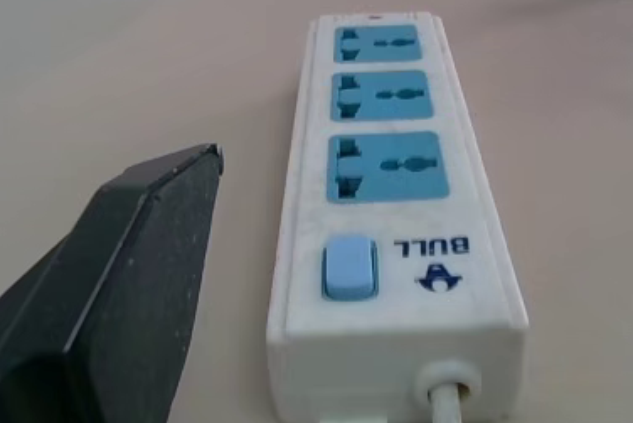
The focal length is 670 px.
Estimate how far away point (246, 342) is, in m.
0.178
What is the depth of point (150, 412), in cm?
7.3
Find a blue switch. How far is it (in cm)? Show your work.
Pixel: (345, 267)
Opposite edges: (322, 268), (376, 268)
Apparent size = 376 - 322 = 54 px
Actual size ≈ 1.2 cm
Depth = focal length × actual size / apparent size = 670 × 1.2 / 54 = 14.9 cm
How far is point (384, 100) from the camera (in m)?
0.215
